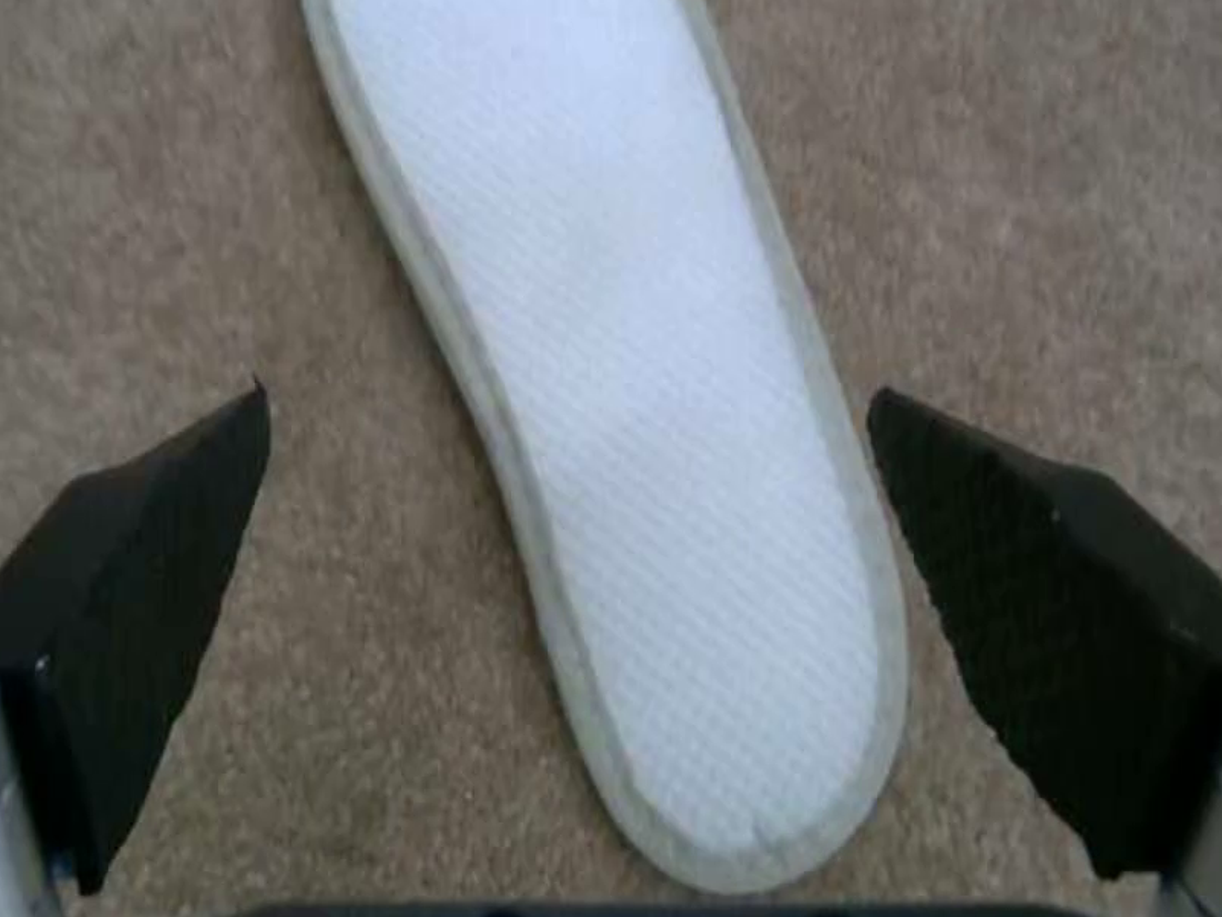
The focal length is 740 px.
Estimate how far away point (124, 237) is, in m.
0.181
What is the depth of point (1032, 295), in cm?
21.0
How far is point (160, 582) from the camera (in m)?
0.087
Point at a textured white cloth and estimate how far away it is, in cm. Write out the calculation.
Pixel: (513, 40)
Endpoints: (472, 407), (799, 281)
Span in pixels = √((799 - 472)² + (407 - 281)²) = 350 px
Real span ≈ 8.6 cm
Depth = focal length · real span / span in pixels = 740 · 8.6 / 350 = 18.2 cm
